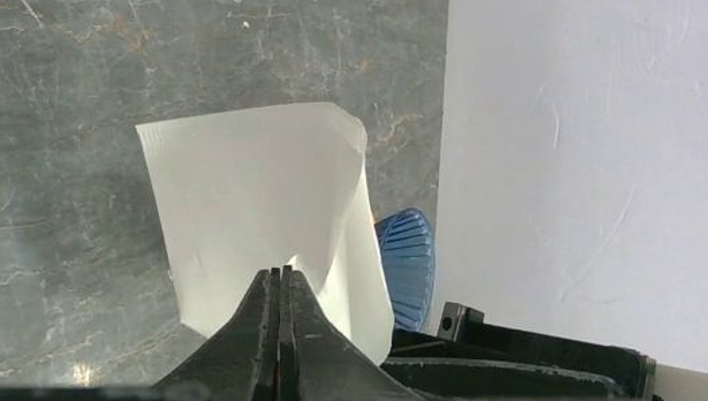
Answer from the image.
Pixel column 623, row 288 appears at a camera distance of 886 mm.
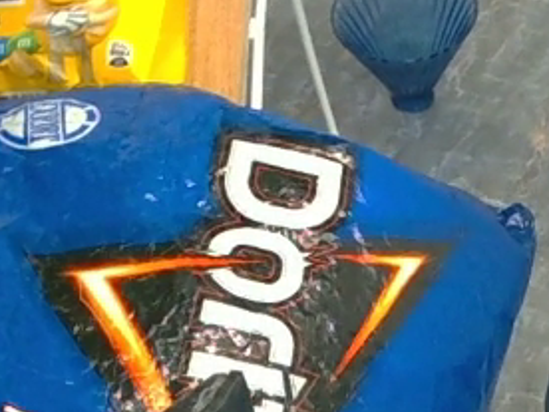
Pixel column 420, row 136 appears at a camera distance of 600 mm.
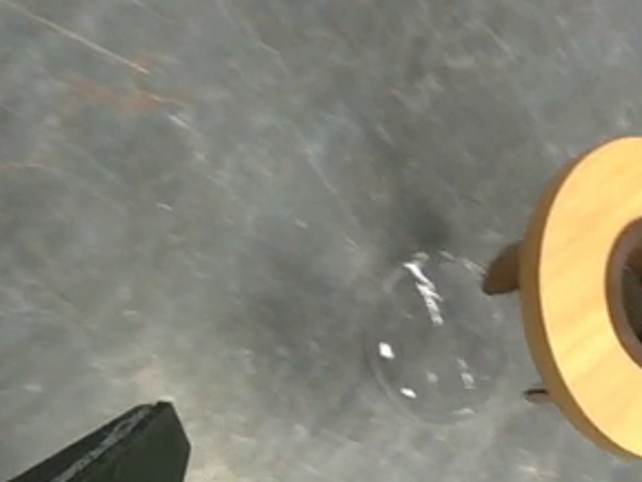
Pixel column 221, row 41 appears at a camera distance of 441 mm.
